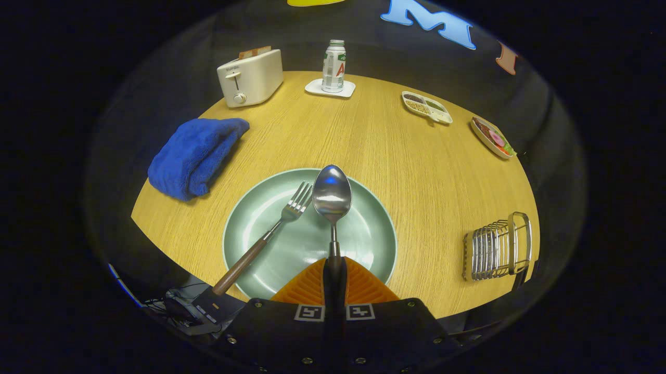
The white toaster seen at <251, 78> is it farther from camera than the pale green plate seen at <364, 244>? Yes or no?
Yes
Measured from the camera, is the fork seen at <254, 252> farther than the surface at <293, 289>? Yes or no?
Yes
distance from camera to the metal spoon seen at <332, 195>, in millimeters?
It's about 156 mm away.
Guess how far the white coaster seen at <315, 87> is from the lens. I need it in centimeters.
That's 36.8 cm.
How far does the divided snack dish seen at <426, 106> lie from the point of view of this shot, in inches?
About 14.6 in from the camera.
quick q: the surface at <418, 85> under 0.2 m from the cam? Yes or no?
No
